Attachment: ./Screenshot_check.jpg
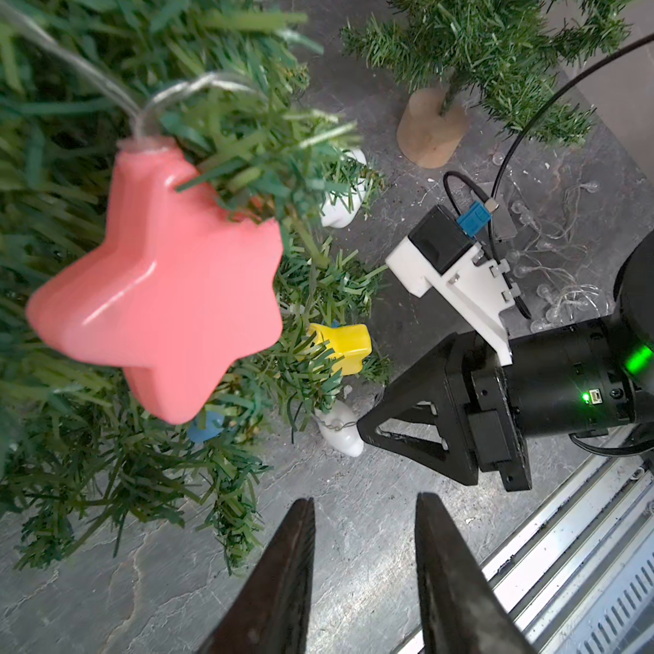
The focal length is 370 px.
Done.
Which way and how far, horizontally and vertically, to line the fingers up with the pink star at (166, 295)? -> 4.3 centimeters to the left and 5.6 centimeters up, roughly.
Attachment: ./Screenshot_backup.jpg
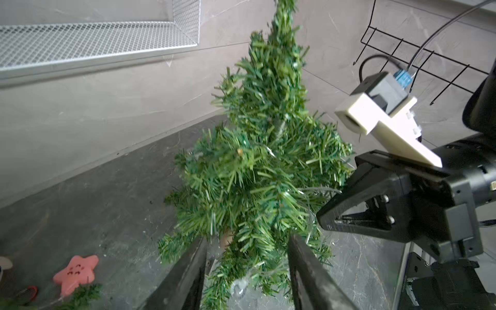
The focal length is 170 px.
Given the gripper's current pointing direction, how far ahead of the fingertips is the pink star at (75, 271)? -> Still 12.0 centimeters.
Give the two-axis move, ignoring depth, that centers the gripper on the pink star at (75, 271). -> Go 30.7 centimeters to the left and 23.5 centimeters down.
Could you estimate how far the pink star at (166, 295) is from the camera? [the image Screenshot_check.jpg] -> 7.9 centimeters.
